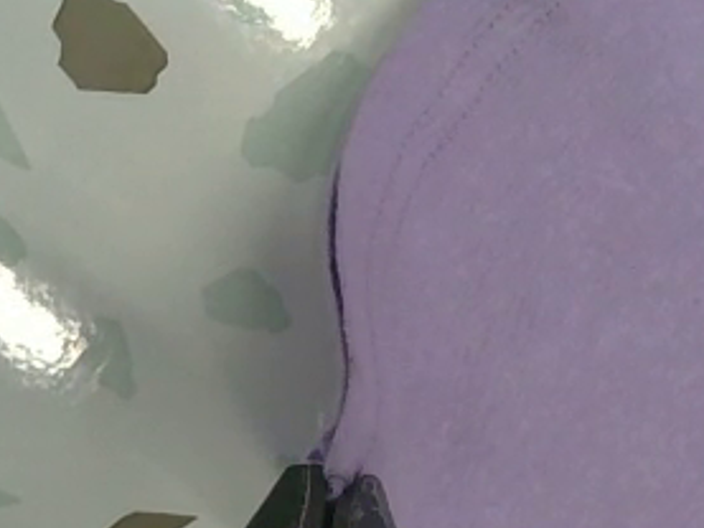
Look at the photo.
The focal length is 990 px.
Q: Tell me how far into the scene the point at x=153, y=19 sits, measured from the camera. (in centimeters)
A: 18.0
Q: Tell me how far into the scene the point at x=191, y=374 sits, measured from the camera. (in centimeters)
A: 18.8
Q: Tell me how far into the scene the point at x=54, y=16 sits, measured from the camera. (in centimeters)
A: 17.8
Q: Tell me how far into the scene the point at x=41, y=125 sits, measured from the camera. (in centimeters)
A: 18.0
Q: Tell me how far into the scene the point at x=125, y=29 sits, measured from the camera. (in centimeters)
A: 18.0
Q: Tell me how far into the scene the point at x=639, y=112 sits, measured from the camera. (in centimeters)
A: 18.8
